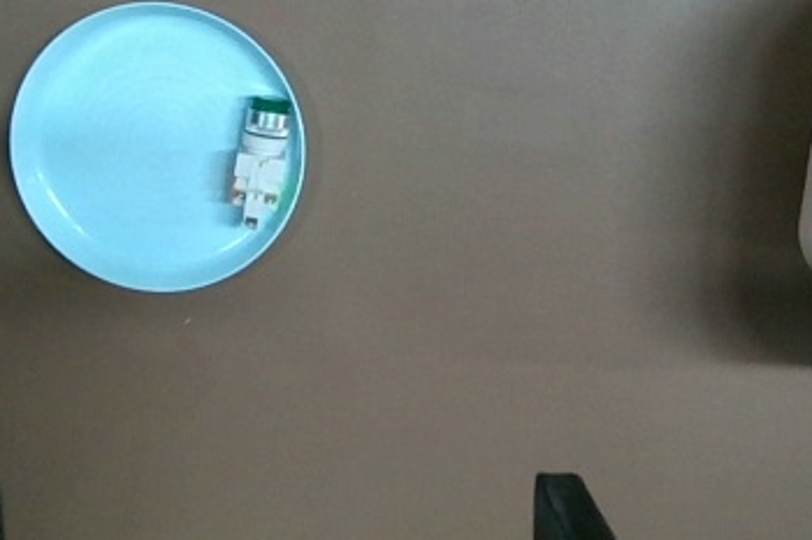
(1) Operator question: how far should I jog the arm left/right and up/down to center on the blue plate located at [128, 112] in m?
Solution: left: 0.118, up: 0.055
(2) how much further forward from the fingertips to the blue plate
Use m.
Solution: 0.414
